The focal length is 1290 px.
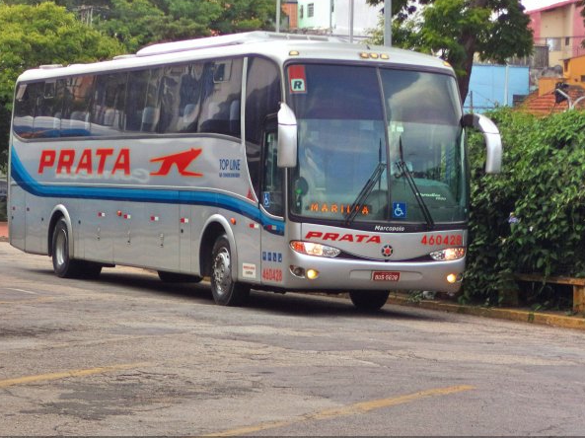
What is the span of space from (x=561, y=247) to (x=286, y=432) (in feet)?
33.2

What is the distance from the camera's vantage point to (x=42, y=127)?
24295 mm

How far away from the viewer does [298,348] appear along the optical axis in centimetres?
1256

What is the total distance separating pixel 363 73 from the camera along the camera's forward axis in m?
16.9

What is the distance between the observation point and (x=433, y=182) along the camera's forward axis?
16849mm

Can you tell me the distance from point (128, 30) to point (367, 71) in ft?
165

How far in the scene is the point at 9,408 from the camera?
8.86 m

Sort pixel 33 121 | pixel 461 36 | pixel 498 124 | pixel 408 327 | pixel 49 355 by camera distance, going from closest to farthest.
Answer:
1. pixel 49 355
2. pixel 408 327
3. pixel 498 124
4. pixel 33 121
5. pixel 461 36

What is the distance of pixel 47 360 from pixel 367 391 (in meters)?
3.04

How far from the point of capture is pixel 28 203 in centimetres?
2474

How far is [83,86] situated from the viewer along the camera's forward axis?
23.0 metres

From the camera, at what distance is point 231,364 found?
11244 millimetres

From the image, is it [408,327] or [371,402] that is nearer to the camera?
[371,402]

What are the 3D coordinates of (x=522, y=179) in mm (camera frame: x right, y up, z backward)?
(3185, 554, -17915)

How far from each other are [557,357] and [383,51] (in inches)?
237

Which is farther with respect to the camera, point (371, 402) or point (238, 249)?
point (238, 249)

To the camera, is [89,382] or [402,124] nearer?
[89,382]

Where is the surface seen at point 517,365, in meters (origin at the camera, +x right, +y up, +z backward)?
(2.06, -1.34, -11.85)

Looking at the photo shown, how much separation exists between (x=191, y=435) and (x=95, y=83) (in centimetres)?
1512

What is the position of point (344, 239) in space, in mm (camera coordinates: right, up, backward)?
(660, -255, -16313)

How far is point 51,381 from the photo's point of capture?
10.1 meters

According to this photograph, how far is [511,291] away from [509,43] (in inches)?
862

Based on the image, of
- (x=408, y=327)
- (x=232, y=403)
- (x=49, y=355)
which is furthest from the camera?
(x=408, y=327)
